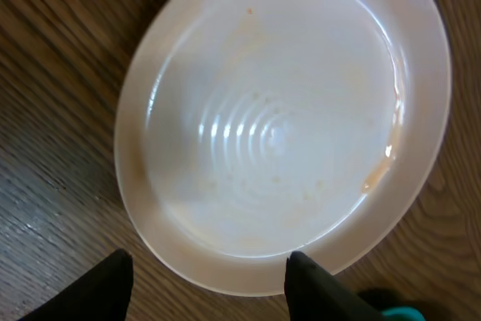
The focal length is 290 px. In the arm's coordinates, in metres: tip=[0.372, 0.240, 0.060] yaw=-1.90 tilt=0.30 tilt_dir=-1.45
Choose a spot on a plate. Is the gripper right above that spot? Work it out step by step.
Plate: at (280, 134)
Going straight down, the gripper lands at: (174, 185)
Gap right in the image ~ 0.061 m
Gap up in the image ~ 0.026 m
Image right, in the arm's axes = (cos(yaw), sin(yaw)) = (cos(-1.90), sin(-1.90)) = (-0.323, -0.946)
Image up, in the arm's axes = (-sin(yaw), cos(yaw)) = (0.946, -0.323)
Move = gap right * image right + gap up * image up = 0.061 * (-0.323, -0.946) + 0.026 * (0.946, -0.323) = (0.005, -0.066) m
New position = tip + move = (0.372, 0.240) + (0.005, -0.066) = (0.377, 0.174) m
Distance to move = sqrt(0.005**2 + (-0.066)**2) = 0.066 m
Lined up (within 0.02 m)? 0.066 >= 0.02, so no
